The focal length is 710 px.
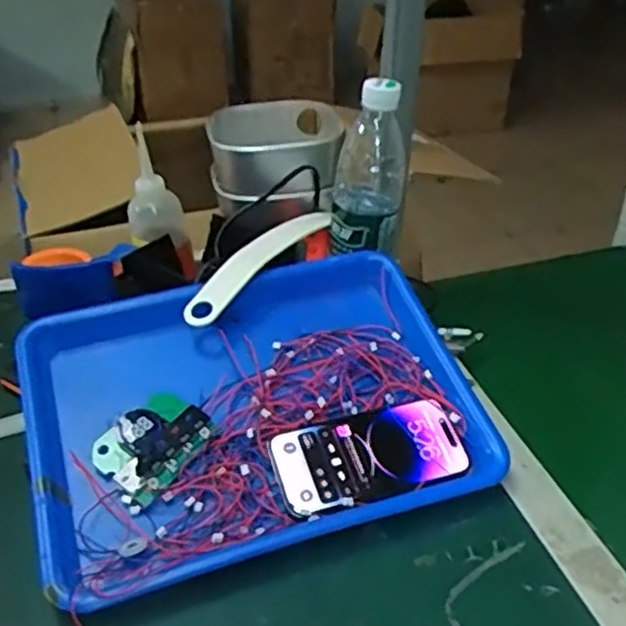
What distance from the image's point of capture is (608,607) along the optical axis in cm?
44.5

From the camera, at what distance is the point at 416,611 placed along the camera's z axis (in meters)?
0.446

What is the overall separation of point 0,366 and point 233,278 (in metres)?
0.231

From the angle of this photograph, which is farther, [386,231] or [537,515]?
[386,231]

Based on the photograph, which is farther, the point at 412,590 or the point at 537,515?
the point at 537,515

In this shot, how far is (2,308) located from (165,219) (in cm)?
19.2

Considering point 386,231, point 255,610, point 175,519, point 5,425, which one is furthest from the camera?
point 386,231

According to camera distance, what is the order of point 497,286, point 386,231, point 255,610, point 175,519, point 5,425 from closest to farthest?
point 255,610 → point 175,519 → point 5,425 → point 386,231 → point 497,286

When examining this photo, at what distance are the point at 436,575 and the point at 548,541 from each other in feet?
0.282

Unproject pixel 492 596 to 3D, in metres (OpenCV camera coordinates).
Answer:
(0.116, 0.183, 0.454)

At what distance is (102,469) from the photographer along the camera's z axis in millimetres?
524

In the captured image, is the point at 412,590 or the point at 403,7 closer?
the point at 412,590

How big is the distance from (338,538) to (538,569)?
13.5cm

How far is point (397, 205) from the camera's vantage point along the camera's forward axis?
67.1 centimetres

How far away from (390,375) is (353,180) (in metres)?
0.195

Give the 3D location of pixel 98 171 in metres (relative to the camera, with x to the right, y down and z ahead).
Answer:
(-0.398, -0.263, 1.314)

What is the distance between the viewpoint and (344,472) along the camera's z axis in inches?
20.37

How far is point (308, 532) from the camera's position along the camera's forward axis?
47.5 centimetres

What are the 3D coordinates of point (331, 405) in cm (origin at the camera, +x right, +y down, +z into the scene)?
(1.4, 7.3, 56.0)

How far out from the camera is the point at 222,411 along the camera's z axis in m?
0.555

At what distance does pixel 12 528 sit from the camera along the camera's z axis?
48.9 centimetres

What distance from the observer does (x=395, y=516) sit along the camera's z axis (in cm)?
50.3

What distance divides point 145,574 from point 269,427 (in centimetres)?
14.1
